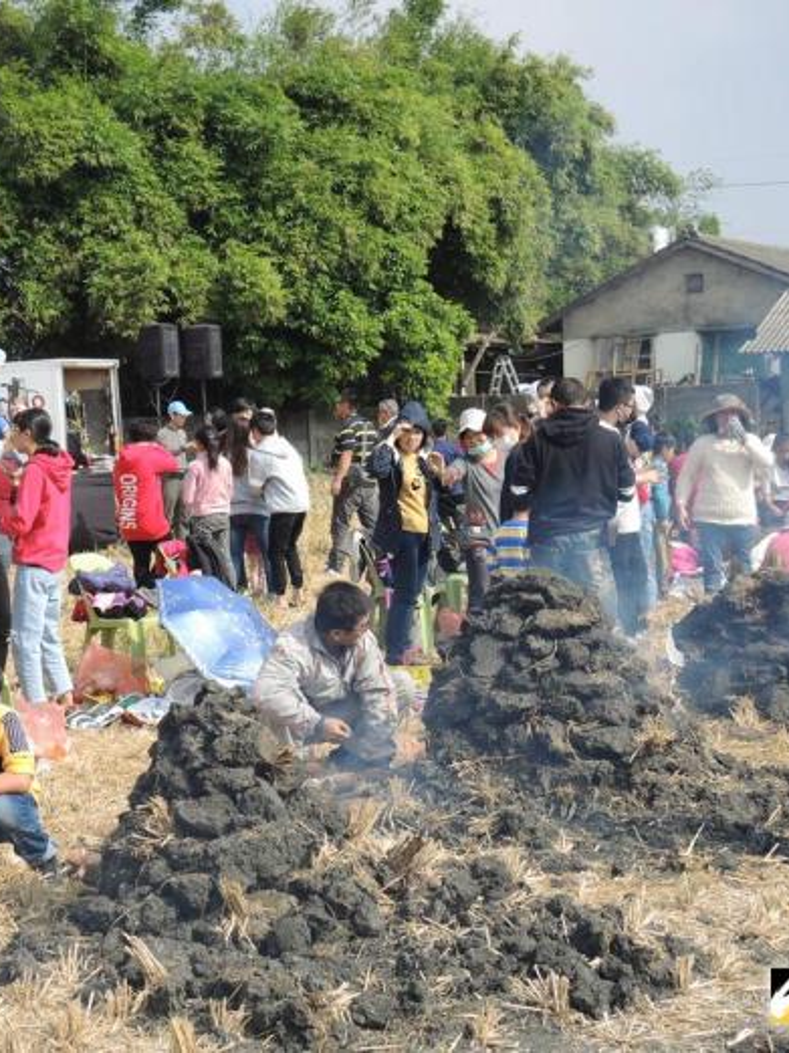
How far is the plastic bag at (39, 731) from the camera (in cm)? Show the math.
Edge pixels: (45, 702), (45, 760)
Real size ~ 32.1 cm
Size in pixels = 760 - 702 = 58 px
Focal length ~ 1410 px
Depth = focal length * real size / size in pixels = 1410 * 32.1 / 58 = 780.4 cm
